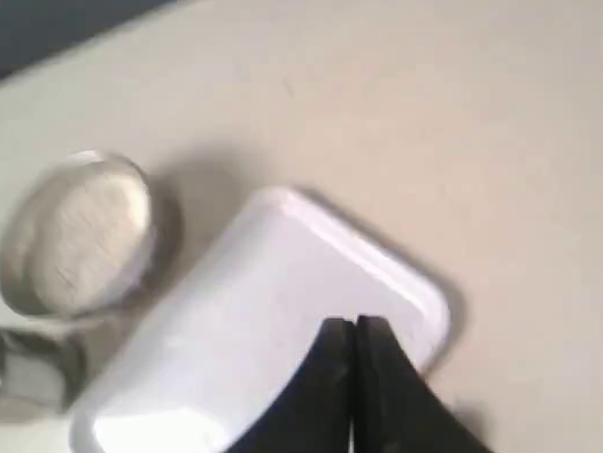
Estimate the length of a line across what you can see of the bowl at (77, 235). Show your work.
Physical span ≈ 13.6 cm
Opposite edges: (78, 153), (78, 315)
Apparent span = 315 − 153 = 162 px
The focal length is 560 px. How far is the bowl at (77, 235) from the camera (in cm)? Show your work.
Depth = focal length × physical span ÷ apparent span = 560 × 13.6 ÷ 162 = 47.0 cm
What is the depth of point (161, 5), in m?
0.712
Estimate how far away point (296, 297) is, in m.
0.431
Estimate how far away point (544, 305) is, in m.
0.371
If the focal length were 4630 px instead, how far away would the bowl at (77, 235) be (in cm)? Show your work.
Depth = focal length × physical span ÷ apparent span = 4630 × 13.6 ÷ 162 = 388.7 cm
